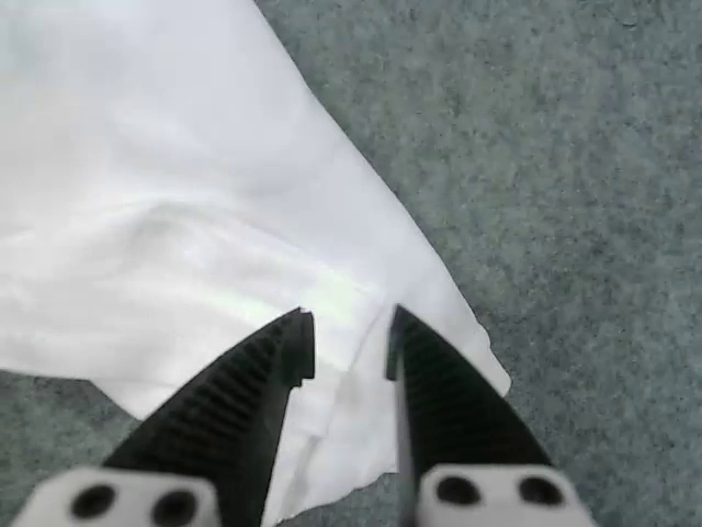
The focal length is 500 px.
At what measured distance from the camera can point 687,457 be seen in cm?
23.6

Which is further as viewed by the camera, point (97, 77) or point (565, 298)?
point (565, 298)

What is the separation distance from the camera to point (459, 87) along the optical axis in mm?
192

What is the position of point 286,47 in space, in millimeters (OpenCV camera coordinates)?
(-21, -74, 178)

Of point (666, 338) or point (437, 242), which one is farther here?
point (666, 338)

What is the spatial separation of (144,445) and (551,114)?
0.187 meters

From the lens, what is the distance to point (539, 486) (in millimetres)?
76

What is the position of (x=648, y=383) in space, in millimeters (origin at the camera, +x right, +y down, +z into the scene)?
(137, 57, 226)

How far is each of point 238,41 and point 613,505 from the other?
0.256 m

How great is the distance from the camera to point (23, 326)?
169 millimetres

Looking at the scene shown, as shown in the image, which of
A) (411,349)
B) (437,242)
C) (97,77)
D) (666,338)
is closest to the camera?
(411,349)

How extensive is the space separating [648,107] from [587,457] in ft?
0.506

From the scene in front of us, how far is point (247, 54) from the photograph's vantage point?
0.567 ft

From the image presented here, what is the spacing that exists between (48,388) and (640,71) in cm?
26.0

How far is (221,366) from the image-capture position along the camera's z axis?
0.108 metres

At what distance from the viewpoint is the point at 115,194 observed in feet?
0.548

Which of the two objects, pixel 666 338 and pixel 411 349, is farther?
pixel 666 338

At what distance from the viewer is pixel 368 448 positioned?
0.631ft

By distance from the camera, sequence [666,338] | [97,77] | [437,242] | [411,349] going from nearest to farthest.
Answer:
[411,349]
[97,77]
[437,242]
[666,338]

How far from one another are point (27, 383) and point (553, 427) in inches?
8.28

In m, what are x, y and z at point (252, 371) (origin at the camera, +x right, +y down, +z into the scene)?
(-0.020, 0.025, 0.107)

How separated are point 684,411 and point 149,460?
0.806 ft

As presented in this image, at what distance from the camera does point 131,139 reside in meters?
0.169
